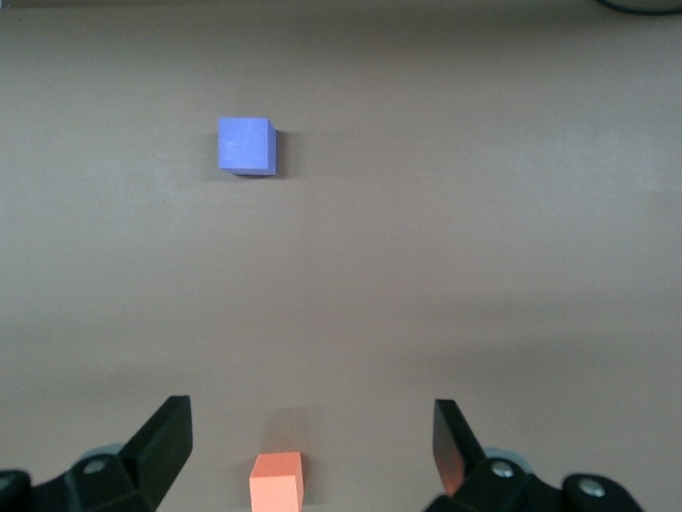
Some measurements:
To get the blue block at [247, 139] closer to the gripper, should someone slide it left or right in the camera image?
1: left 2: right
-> 2
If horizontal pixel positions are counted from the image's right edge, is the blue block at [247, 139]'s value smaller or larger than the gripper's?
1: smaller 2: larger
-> 2
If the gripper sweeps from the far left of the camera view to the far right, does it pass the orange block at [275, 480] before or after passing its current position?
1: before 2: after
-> 1
